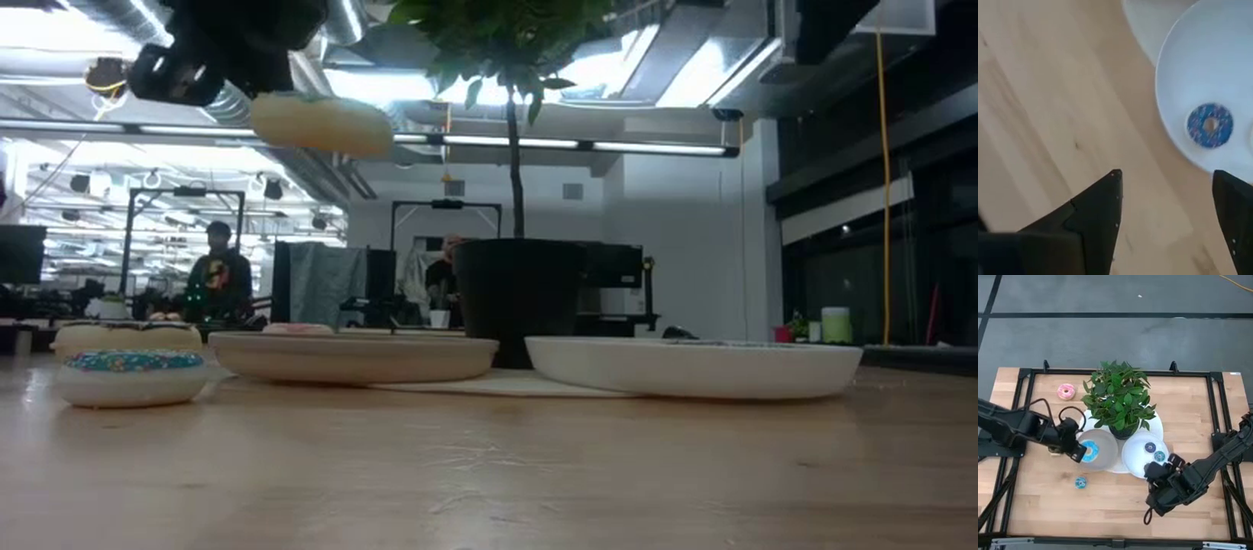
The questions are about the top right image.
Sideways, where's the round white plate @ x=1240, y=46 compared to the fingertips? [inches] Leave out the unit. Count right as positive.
3.5
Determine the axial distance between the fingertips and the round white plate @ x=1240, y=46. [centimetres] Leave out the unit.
18.7
